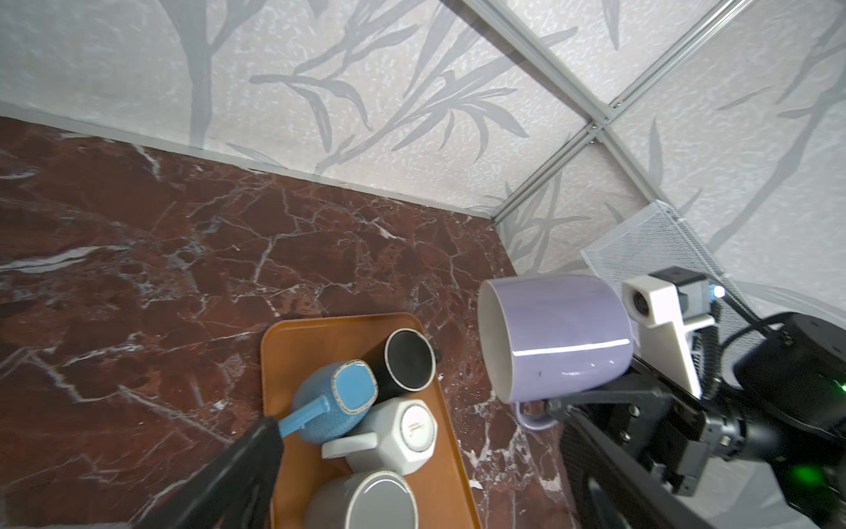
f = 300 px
(1) Which sits closer to the frame's left border: the handle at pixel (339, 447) or the lilac mug?
Solution: the handle
(2) Suppose the picture is spun 180°: on which side of the handle does the lilac mug land, right or left?
Solution: left
(3) If this image were a map with north pointing up, which of the lilac mug or the handle would lie further north?
Solution: the lilac mug
